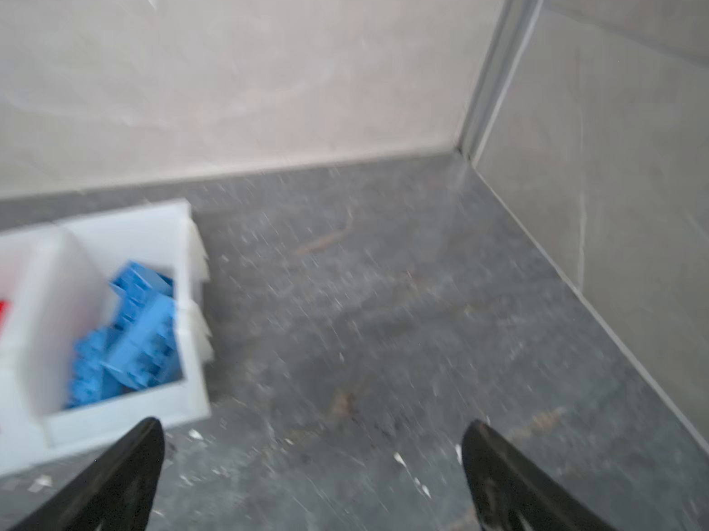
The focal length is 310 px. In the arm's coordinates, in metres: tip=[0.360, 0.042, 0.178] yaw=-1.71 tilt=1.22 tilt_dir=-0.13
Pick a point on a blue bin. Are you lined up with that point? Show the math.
Blue bin: pixel (189, 269)
Where the gripper would land if it went straight down: (318, 505)
Gap right in the image: about -0.103 m
Gap up in the image: about 0.137 m
Image right, in the arm's axes = (cos(yaw), sin(yaw)) = (cos(-1.71), sin(-1.71)) = (-0.139, -0.990)
Image up, in the arm's axes = (-sin(yaw), cos(yaw)) = (0.990, -0.139)
Move = gap right * image right + gap up * image up = -0.103 * (-0.139, -0.990) + 0.137 * (0.990, -0.139) = (0.150, 0.083) m
Target = tip + move = (0.360, 0.042) + (0.150, 0.083) = (0.510, 0.125) m
Distance to move = sqrt(0.150^2 + 0.083^2) = 0.171 m
Lined up (within 0.02 m)? 0.171 >= 0.02, so no
